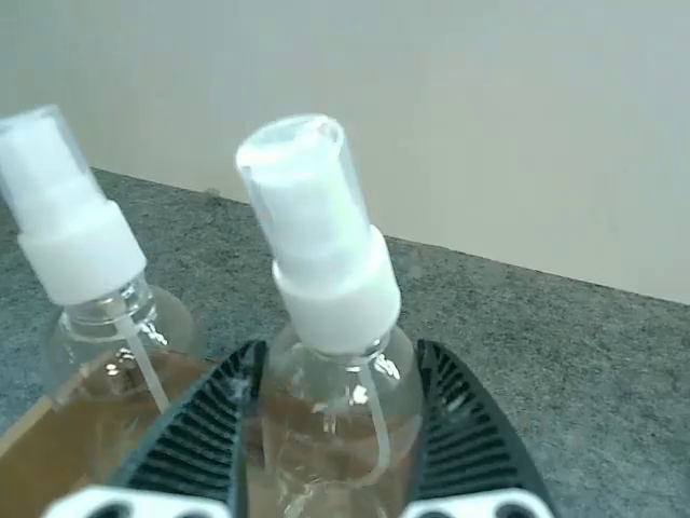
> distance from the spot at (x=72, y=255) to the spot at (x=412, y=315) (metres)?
0.191
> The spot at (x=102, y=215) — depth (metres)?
0.111
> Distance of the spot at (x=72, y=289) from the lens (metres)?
0.111
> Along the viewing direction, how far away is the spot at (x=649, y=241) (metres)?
0.280
